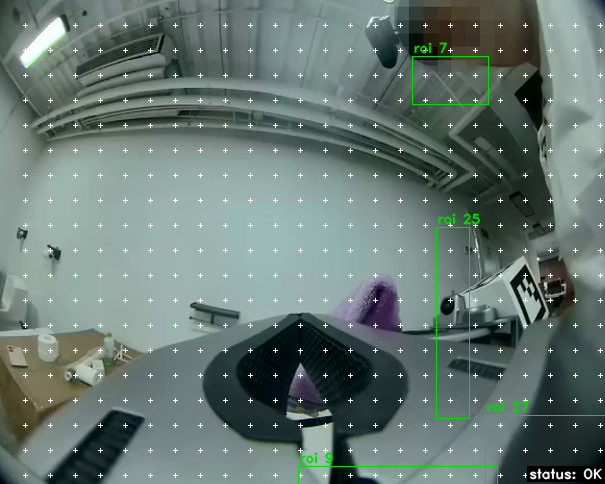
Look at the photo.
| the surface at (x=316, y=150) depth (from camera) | 57 in |
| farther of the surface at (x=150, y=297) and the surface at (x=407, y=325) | the surface at (x=407, y=325) |
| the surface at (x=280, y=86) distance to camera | 36 in |
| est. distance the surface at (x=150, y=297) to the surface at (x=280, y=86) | 67 in |
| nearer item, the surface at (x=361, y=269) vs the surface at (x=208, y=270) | the surface at (x=208, y=270) |
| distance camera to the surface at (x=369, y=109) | 40 in |
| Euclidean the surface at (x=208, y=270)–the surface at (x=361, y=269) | 41 in |
